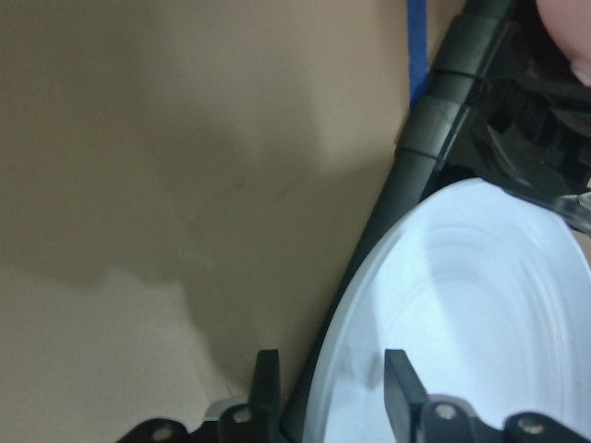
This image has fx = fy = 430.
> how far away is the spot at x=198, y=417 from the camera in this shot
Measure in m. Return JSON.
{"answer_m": 0.18}
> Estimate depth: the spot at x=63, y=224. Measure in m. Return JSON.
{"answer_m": 0.14}
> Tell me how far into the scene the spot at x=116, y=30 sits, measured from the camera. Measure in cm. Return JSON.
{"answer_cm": 12}
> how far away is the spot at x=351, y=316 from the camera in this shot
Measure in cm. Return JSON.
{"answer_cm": 13}
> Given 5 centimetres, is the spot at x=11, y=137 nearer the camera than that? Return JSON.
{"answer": false}
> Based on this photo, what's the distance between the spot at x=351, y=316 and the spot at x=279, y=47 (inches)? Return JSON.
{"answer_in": 4}
